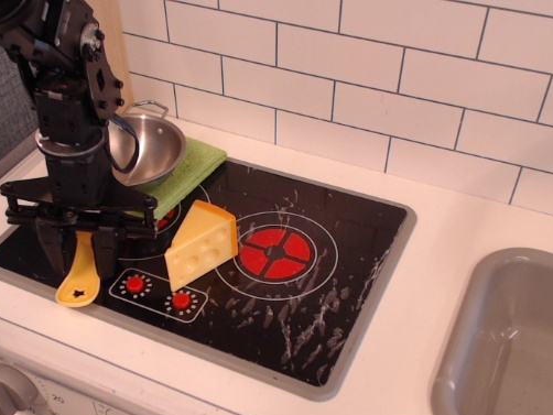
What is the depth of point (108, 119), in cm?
40.8
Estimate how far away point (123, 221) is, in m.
0.454
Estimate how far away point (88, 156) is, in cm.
40.5
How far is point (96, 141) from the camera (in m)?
0.410
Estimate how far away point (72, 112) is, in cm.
38.7
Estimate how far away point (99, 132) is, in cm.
41.7
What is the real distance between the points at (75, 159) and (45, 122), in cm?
2.7
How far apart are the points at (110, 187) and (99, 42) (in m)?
0.108
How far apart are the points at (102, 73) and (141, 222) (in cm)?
10.7
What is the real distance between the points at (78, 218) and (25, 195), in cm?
3.7
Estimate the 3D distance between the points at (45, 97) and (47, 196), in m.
0.076
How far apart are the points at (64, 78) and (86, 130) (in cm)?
3.2
